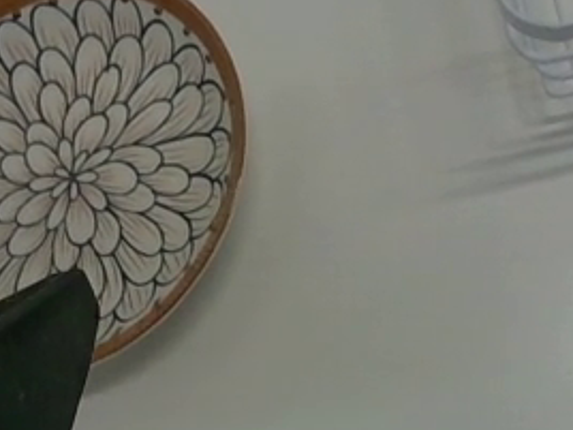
farther one between the spot at pixel (20, 416) and the spot at pixel (204, 339): the spot at pixel (204, 339)
farther one between the spot at pixel (48, 345) and the spot at pixel (535, 45): the spot at pixel (535, 45)
distance between the spot at pixel (48, 345) and the spot at pixel (20, 416): 14 mm
the spot at pixel (101, 108) depth: 434 mm
depth to the spot at pixel (422, 195): 373 mm
estimated depth of the spot at pixel (535, 67): 372 mm
